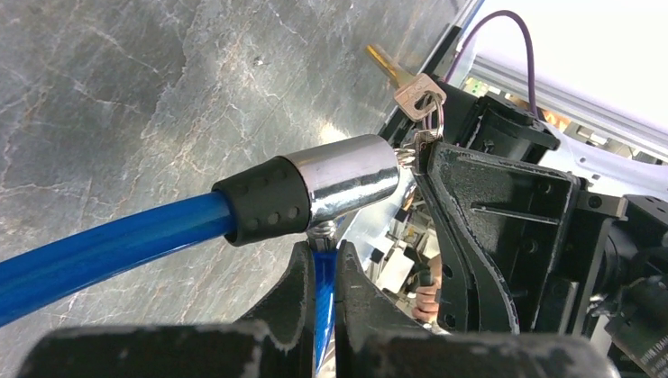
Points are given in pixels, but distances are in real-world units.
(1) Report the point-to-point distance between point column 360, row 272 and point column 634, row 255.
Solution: about 9.1 inches
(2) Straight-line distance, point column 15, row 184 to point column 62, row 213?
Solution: about 0.8 inches
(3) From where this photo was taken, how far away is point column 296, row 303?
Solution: about 3.3 inches
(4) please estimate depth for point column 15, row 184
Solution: about 3.9 inches
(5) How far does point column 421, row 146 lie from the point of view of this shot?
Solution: about 6.3 inches
